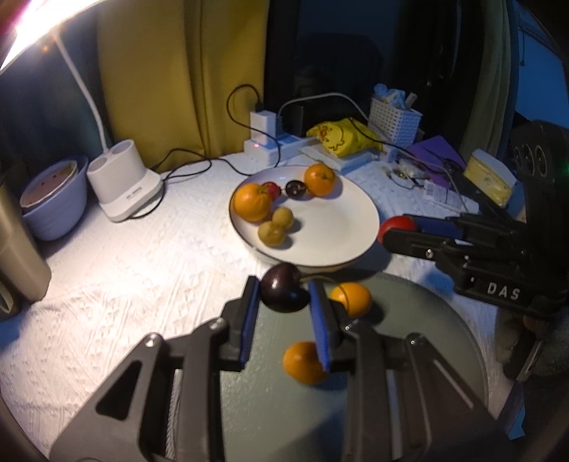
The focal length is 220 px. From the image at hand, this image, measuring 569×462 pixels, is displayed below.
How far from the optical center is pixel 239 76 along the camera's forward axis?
0.28m

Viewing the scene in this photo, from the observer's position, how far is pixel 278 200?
28.8 centimetres

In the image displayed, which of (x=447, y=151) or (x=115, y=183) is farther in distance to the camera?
(x=447, y=151)

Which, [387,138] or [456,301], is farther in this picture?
[387,138]

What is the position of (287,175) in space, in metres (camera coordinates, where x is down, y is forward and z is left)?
(-0.079, 0.308, -0.007)

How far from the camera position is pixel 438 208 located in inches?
12.44

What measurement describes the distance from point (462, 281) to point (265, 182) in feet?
0.85

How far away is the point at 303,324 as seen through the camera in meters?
0.18

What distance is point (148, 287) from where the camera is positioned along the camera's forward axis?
0.611ft

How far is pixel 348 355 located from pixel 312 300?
4.0 centimetres

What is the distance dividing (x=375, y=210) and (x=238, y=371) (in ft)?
0.78

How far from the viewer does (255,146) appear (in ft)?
1.21

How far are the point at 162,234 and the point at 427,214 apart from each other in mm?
393

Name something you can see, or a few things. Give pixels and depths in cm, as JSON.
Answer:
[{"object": "desk", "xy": [142, 255], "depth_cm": 21.3}, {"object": "white plate", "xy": [356, 227], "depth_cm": 25.8}, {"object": "round grey mat", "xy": [437, 323], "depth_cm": 17.3}, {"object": "dark cherry", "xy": [285, 288], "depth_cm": 10.9}]

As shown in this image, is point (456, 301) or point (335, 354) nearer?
point (335, 354)

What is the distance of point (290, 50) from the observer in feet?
1.10

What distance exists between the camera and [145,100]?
0.23 meters

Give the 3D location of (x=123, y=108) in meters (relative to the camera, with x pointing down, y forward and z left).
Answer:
(-0.184, 0.226, 0.241)
